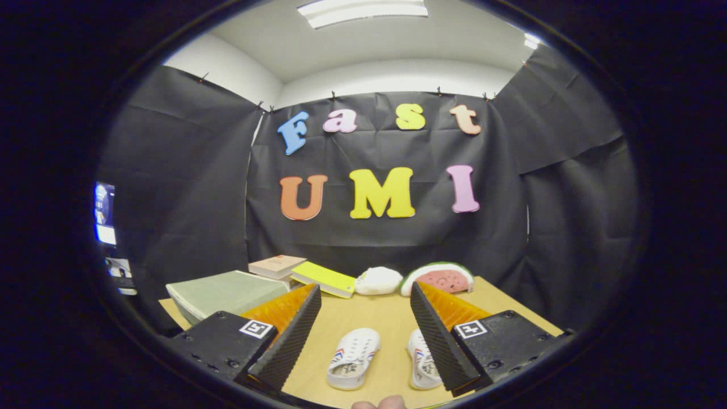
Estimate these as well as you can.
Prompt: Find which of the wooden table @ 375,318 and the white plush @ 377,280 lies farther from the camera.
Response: white plush

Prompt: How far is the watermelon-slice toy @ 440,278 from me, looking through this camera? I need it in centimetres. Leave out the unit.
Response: 60

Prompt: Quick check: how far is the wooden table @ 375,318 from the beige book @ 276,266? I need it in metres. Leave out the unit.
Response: 0.46

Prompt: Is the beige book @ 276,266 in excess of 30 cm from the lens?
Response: yes

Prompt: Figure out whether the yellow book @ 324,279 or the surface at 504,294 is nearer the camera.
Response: surface at 504,294

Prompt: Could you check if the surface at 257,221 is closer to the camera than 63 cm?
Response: no

